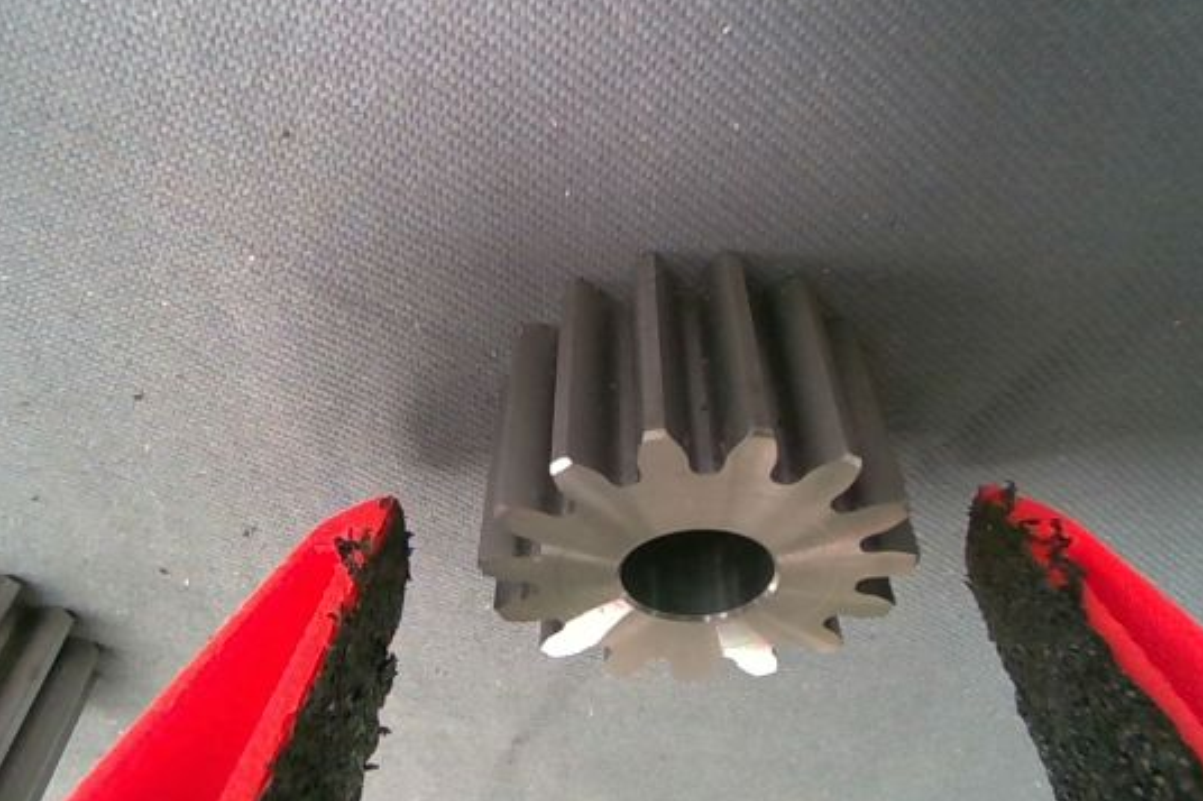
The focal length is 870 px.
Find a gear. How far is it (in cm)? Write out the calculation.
Location: (699, 494)
Edges: (492, 467), (896, 467)
Apparent span = 896 - 492 = 404 px
Actual span: about 3.7 cm
Distance = focal length * actual span / apparent span = 870 * 3.7 / 404 = 8.0 cm
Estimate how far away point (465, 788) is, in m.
0.173
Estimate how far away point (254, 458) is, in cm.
10.8
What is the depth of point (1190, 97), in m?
0.078
